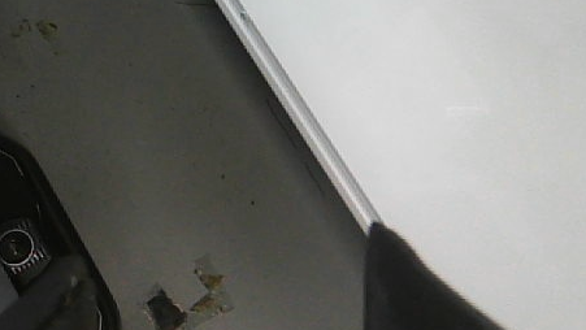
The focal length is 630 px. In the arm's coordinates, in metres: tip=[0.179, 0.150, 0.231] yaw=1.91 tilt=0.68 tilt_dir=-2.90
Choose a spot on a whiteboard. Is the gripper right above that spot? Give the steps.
Whiteboard: pixel (460, 24)
Going straight down, the gripper lands at: (188, 328)
Gap right in the image ≈ 0.134 m
Gap up in the image ≈ 0.143 m
Image right, in the arm's axes = (cos(yaw), sin(yaw)) = (cos(1.91), sin(1.91)) = (-0.333, 0.943)
Image up, in the arm's axes = (-sin(yaw), cos(yaw)) = (-0.943, -0.333)
Move = gap right · image right + gap up · image up = 0.134 · (-0.333, 0.943) + 0.143 · (-0.943, -0.333) = (-0.179, 0.079) m
Target = tip + move = (0.179, 0.150) + (-0.179, 0.079) = (0.000, 0.229) m
Distance to move = √((-0.179)² + 0.079²) = 0.196 m
Lined up (within 0.02 m)? 0.196 ≥ 0.02, so no
